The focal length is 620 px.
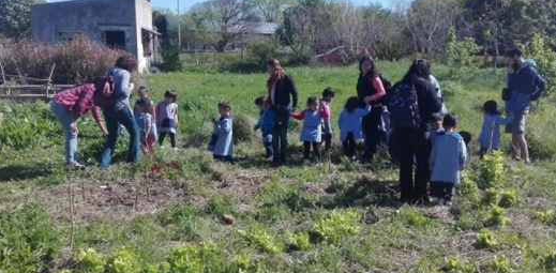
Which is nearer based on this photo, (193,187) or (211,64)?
(193,187)

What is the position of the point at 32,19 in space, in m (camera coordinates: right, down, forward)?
(-11.85, -5.64, 29.59)

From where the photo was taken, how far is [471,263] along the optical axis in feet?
15.8

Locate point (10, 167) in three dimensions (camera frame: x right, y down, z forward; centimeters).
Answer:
(-362, 42, 829)

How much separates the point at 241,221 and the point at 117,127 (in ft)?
9.58

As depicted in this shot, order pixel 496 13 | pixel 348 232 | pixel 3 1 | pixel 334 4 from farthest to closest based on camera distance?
pixel 3 1, pixel 334 4, pixel 496 13, pixel 348 232

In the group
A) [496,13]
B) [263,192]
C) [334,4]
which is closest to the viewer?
[263,192]

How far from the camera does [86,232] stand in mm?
5429

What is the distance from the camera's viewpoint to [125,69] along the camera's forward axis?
795 centimetres

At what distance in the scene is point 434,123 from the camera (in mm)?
6470

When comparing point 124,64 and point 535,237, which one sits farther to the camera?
point 124,64

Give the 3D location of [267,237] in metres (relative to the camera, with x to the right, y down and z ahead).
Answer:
(-0.09, 0.84, 5.16)

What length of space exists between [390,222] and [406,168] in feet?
2.41

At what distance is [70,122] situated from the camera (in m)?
7.96

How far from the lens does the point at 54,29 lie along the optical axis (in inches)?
1167

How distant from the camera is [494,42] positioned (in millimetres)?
29928

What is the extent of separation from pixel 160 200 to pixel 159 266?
2056mm

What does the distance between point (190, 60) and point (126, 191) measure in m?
29.8

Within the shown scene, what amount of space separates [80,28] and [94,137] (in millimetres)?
20588

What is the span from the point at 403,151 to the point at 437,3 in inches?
1143

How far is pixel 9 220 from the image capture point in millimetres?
5394

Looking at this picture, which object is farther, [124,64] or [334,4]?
[334,4]

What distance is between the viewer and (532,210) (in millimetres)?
6168
